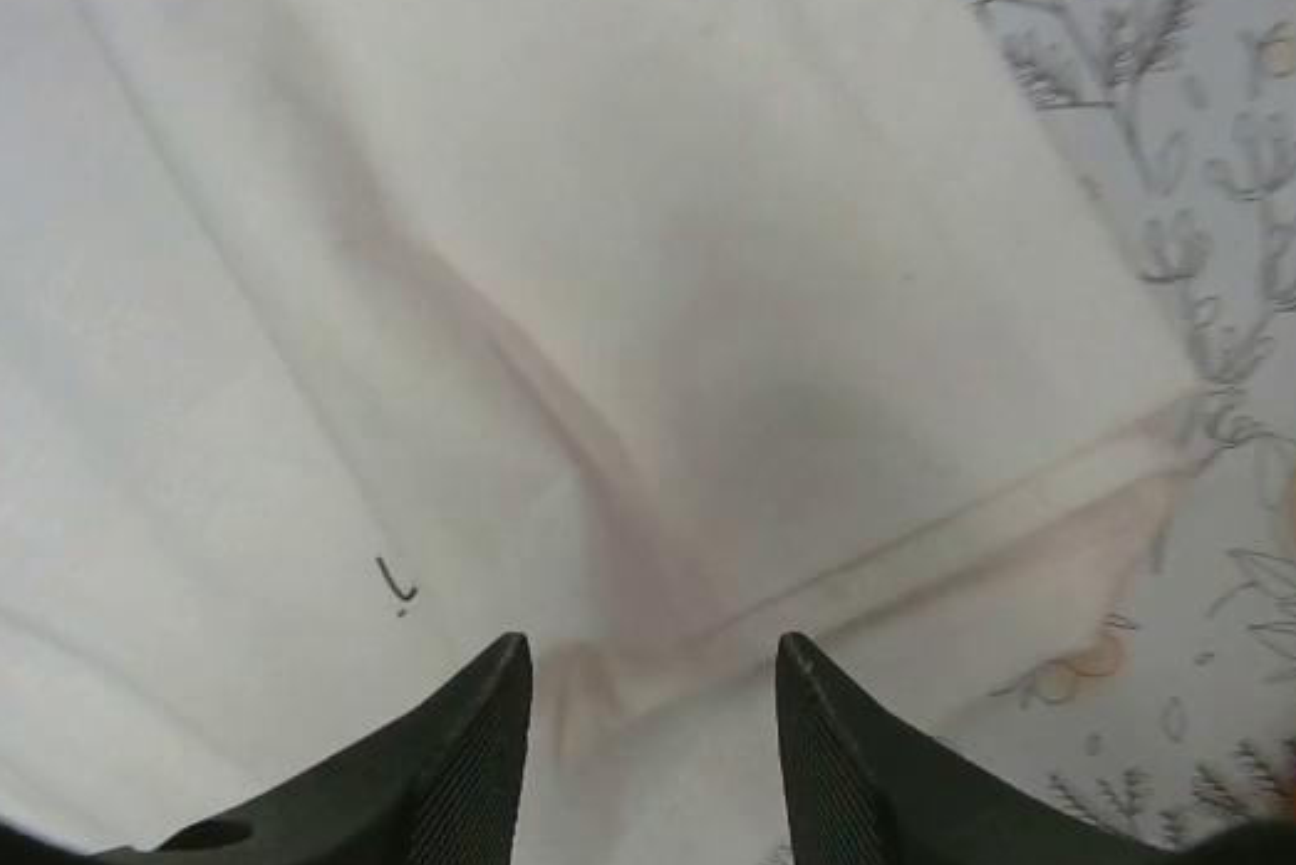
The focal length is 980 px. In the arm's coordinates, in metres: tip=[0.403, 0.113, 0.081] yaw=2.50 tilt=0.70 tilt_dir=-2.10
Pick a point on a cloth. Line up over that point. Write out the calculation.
Cloth: at (546, 268)
Going straight down, the gripper lands at: (683, 562)
Gap right in the image ~ -0.029 m
Gap up in the image ~ 0.063 m
Image right, in the arm's axes = (cos(yaw), sin(yaw)) = (cos(2.50), sin(2.50)) = (-0.801, 0.598)
Image up, in the arm's axes = (-sin(yaw), cos(yaw)) = (-0.598, -0.801)
Move = gap right * image right + gap up * image up = -0.029 * (-0.801, 0.598) + 0.063 * (-0.598, -0.801) = (-0.014, -0.068) m
New position = tip + move = (0.403, 0.113) + (-0.014, -0.068) = (0.389, 0.045) m
Distance to move = sqrt((-0.014)**2 + (-0.068)**2) = 0.069 m
Lined up already (within 0.02 m)? 0.069 >= 0.02, so no
